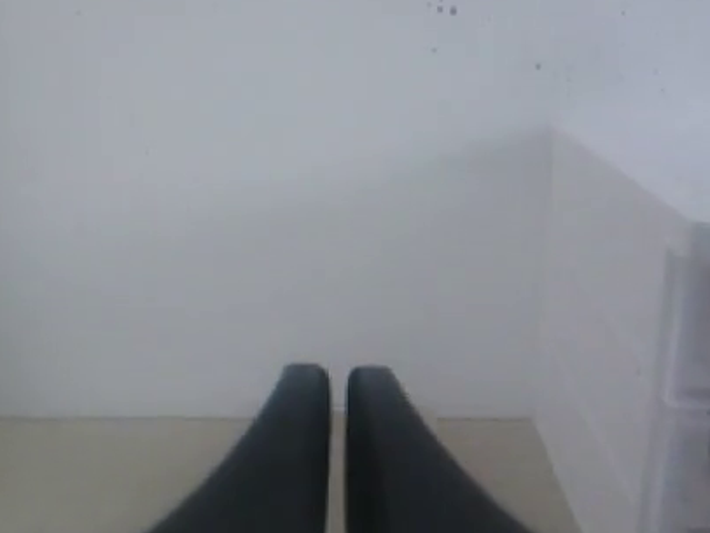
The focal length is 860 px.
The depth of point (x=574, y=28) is 60.2 cm.
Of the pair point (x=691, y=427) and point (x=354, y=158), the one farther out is point (x=354, y=158).
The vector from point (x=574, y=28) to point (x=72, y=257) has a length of 40.5 cm.
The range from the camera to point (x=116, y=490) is 60.7 cm.
